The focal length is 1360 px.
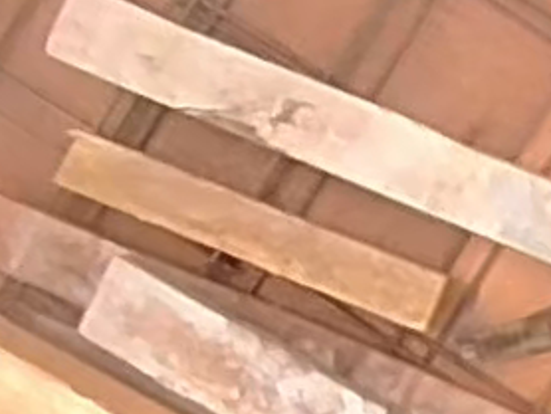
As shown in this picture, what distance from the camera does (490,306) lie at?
1.204 meters

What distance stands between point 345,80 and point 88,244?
0.277m

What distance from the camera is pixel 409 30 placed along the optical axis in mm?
1246

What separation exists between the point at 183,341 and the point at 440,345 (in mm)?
235

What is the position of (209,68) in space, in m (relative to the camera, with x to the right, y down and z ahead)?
(-0.057, -0.120, 1.195)

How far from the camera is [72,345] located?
3.795 ft

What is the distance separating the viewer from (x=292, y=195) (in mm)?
1246

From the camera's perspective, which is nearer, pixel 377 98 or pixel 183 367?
pixel 183 367

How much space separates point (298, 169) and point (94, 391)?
0.271 m

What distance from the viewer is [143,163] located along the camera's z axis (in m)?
1.173

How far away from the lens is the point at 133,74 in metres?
1.204

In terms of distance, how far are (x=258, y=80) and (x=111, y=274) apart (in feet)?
0.690

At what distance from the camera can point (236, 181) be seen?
1.246 meters

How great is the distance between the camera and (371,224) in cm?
124.0

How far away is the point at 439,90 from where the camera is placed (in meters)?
1.233

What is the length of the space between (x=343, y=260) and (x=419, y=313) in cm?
7.9

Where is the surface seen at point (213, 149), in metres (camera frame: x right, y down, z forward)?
(-0.057, -0.052, 1.258)

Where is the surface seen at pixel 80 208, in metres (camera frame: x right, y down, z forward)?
(-0.180, 0.003, 1.273)

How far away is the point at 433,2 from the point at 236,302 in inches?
12.90
